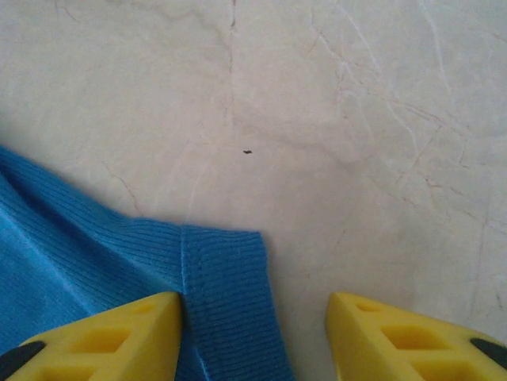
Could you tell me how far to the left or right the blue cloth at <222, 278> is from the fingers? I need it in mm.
10 mm left
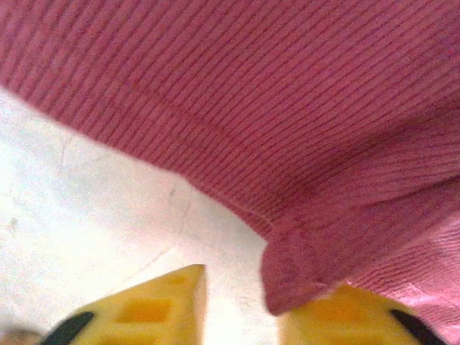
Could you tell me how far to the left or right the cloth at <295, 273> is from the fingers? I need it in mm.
15 mm right
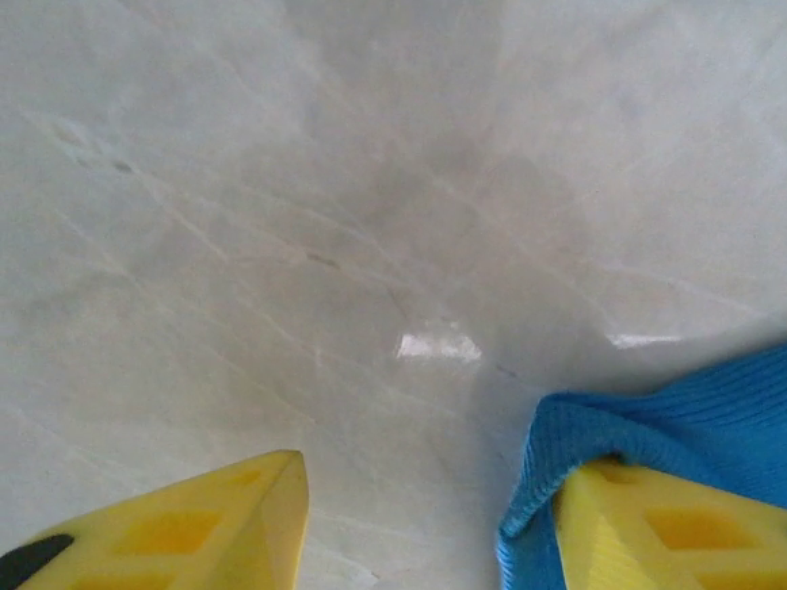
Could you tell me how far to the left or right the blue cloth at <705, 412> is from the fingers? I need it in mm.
53 mm right
